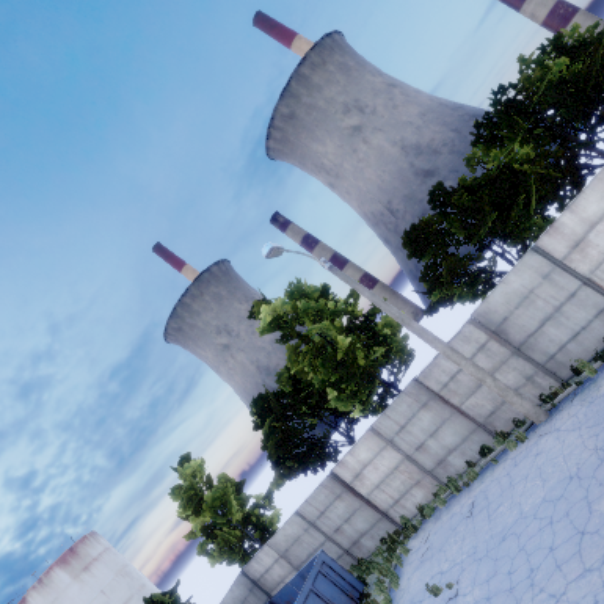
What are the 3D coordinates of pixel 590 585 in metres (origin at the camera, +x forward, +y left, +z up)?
(9.52, -5.28, -5.32)

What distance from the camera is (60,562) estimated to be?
47.0 m

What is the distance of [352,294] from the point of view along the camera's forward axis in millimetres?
21638

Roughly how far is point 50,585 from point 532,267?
52507mm

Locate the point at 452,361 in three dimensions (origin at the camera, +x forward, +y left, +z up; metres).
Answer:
(17.40, -4.88, -2.10)

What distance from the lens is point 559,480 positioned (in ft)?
43.7

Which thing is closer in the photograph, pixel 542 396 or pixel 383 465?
pixel 542 396

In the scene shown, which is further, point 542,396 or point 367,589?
point 367,589

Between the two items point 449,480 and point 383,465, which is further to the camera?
point 383,465

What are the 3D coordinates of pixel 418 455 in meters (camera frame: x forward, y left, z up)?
(19.96, -4.46, -6.16)

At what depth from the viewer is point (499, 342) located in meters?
17.9

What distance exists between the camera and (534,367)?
17.8 meters

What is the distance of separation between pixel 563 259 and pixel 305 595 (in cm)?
1407

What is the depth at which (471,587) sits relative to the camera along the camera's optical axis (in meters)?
12.9

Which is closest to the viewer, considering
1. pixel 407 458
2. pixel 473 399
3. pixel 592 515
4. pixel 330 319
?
pixel 592 515

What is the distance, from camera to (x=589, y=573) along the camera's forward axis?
9.81m

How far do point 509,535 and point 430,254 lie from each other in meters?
11.1

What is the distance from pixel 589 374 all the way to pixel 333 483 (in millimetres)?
10482

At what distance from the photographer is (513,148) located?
22881 millimetres

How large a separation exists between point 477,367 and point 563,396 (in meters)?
2.69

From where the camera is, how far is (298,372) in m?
22.5

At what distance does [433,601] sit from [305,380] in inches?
437

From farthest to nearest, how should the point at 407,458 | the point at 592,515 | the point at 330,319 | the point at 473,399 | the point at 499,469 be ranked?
the point at 330,319
the point at 407,458
the point at 473,399
the point at 499,469
the point at 592,515
